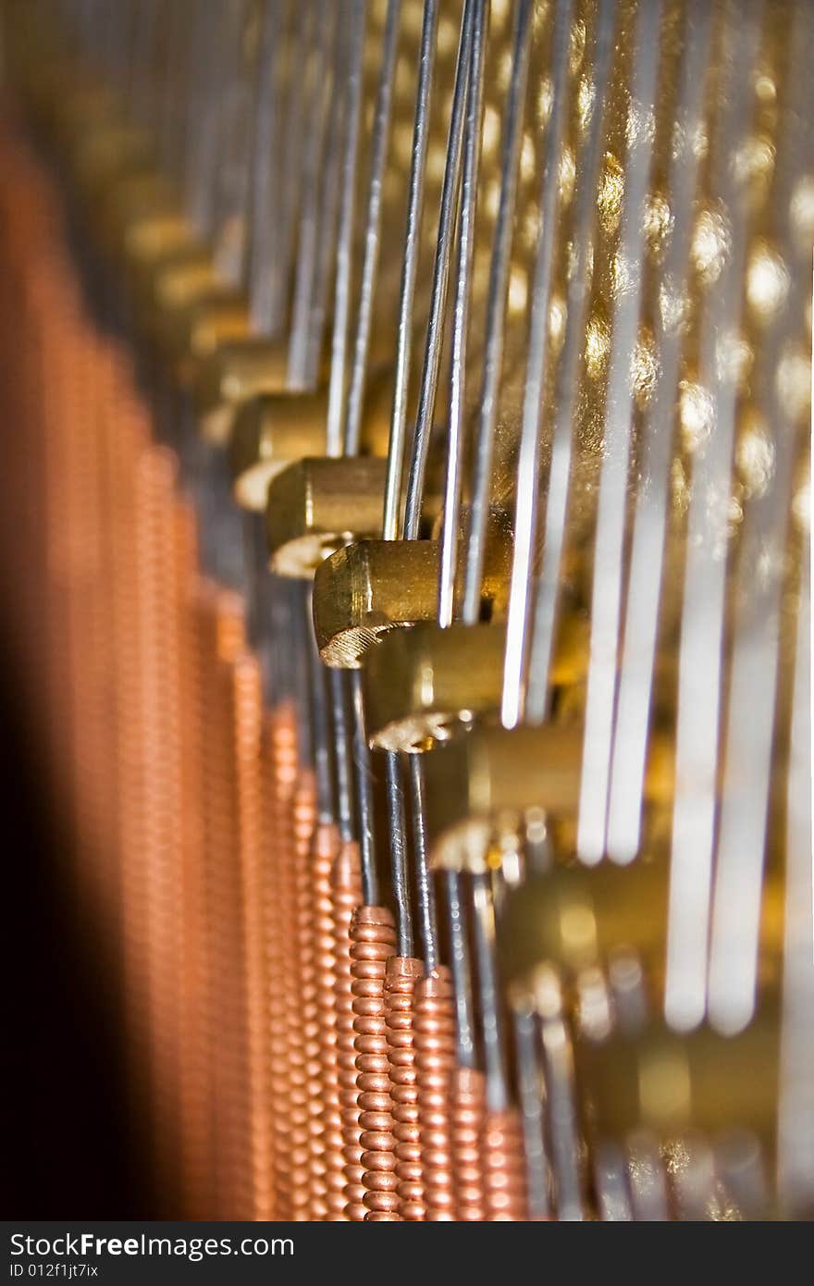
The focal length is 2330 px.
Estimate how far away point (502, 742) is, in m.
0.137
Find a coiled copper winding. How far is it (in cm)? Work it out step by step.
Location: (277, 935)
Edges: (277, 708), (280, 1217)
Apparent size = √((280 - 277)² + (1217 - 708)²) = 509 px
True size ≈ 4.0 cm
Depth = focal length · true size / apparent size = 2330 · 4.0 / 509 = 18.3 cm
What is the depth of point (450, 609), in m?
0.143
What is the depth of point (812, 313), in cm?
13.3
